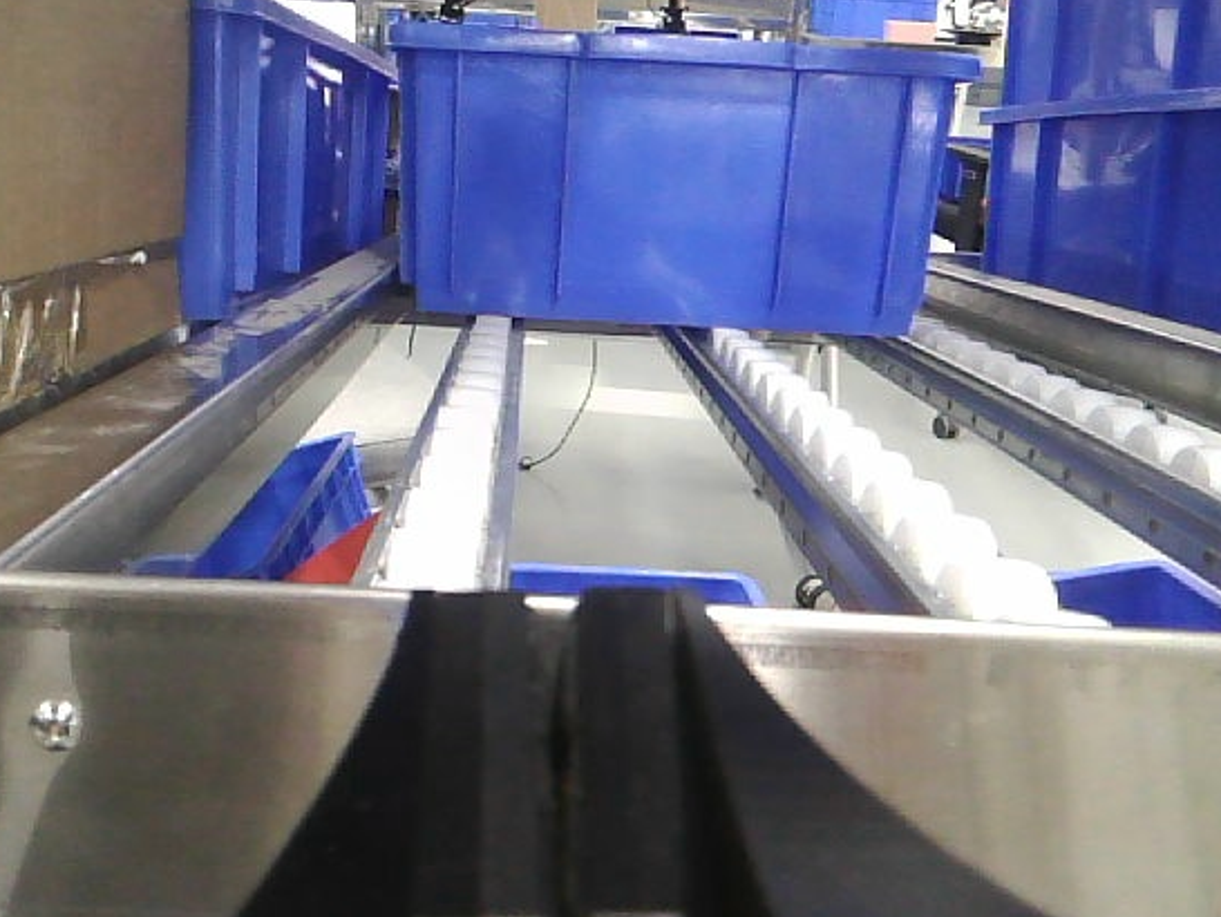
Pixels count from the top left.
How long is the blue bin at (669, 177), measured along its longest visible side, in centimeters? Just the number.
32.5
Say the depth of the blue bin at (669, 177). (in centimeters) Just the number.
66.3
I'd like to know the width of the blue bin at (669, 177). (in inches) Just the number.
6.8
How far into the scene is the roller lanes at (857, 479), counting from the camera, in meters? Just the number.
0.395
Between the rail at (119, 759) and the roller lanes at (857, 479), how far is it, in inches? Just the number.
10.6
